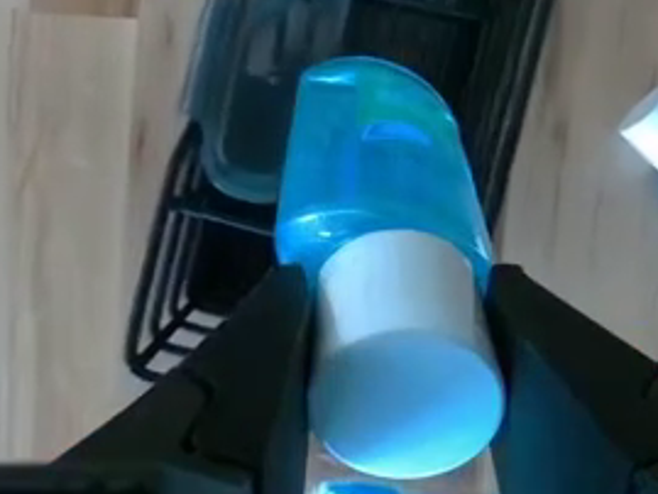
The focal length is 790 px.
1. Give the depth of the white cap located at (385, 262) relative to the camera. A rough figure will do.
4 in
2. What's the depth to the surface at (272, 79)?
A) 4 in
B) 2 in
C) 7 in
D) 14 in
C
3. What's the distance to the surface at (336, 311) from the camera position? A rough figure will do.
4 in
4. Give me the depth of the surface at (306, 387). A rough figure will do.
4 in
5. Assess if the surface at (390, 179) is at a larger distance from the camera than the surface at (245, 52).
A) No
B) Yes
A
